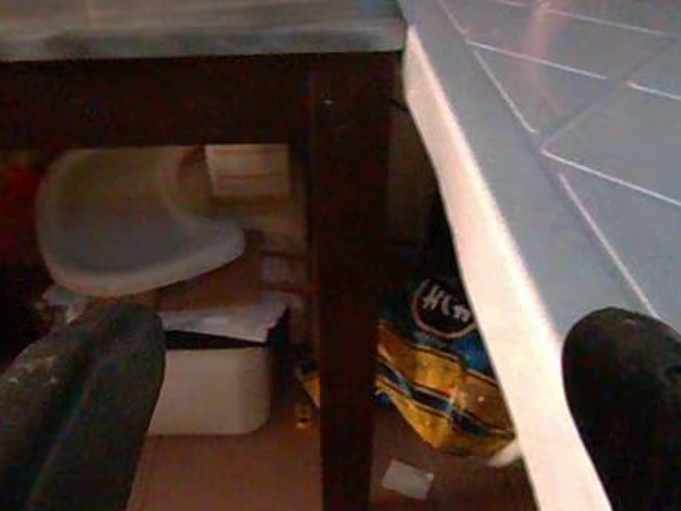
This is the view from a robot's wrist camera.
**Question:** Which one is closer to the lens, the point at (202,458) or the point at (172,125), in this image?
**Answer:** The point at (172,125)

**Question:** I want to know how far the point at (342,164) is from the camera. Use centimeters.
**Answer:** 51.0 cm

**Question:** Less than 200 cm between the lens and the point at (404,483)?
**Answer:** Yes

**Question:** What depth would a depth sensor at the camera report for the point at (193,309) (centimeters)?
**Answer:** 90.3 cm

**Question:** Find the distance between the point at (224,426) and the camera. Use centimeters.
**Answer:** 97.7 cm

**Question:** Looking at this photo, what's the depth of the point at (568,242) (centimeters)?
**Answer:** 19.6 cm

